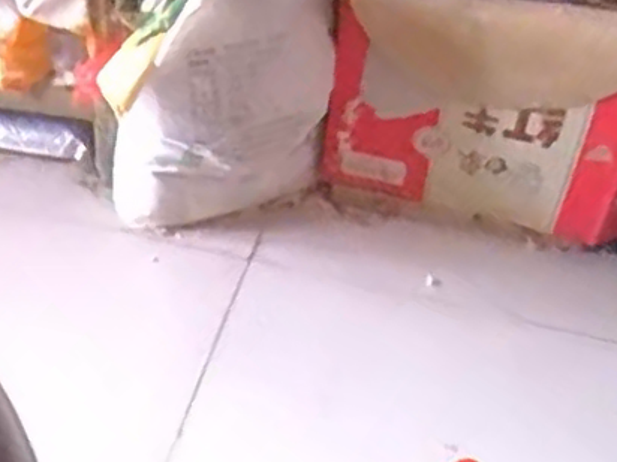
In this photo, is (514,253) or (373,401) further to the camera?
(514,253)

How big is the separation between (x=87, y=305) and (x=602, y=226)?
0.805 metres

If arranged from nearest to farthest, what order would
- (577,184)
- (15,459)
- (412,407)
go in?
(15,459) < (412,407) < (577,184)

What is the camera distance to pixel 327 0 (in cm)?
130.7

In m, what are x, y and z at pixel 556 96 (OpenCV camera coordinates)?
(0.331, -0.185, 1.267)

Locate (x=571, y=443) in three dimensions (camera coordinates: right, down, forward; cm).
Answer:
(32.4, 26.6, 121.0)

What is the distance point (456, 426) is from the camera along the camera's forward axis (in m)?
1.201

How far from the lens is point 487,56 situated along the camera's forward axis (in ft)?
4.240

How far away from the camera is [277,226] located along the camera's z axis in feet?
4.836

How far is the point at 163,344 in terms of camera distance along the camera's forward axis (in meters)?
1.344

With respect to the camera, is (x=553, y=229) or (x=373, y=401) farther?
(x=553, y=229)

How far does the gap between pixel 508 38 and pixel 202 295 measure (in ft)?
1.894

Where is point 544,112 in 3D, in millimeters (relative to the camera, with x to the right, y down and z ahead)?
(320, -165, 1285)

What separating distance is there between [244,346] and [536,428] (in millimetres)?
397

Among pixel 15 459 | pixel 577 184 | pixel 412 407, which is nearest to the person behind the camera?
pixel 15 459

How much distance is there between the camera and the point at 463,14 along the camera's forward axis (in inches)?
50.28

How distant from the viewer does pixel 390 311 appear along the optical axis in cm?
135.6

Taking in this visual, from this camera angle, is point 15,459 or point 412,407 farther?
point 412,407

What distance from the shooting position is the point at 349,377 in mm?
1263

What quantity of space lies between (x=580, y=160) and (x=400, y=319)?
1.100 ft

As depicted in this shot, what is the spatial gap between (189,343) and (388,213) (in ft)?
1.318

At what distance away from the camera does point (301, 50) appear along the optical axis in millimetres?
1317

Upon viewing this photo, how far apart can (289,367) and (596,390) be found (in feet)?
1.305
